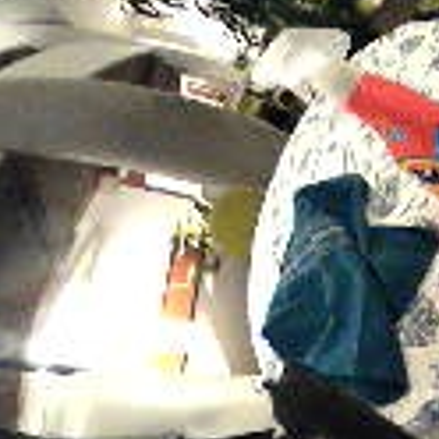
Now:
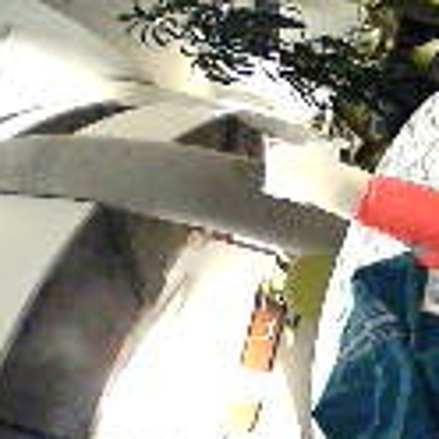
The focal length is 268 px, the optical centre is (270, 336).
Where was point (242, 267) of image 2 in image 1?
[157, 213]
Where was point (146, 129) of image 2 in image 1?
[63, 68]
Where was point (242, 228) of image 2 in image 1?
[162, 165]
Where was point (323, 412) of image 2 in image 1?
[272, 329]
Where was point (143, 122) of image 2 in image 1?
[58, 61]
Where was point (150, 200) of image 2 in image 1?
[62, 139]
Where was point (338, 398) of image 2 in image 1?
[284, 314]
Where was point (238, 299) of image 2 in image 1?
[155, 246]
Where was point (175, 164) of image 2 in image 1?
[91, 100]
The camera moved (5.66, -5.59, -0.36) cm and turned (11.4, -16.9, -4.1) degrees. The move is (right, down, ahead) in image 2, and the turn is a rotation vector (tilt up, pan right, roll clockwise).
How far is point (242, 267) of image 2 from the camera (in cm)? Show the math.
Same point in image 1: (157, 213)
Lens distortion: too large to triangulate
Estimated depth ≈ 641.5 cm
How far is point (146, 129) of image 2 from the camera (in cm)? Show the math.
Same point in image 1: (63, 68)
Lens distortion: too large to triangulate
Estimated depth ≈ 255.2 cm
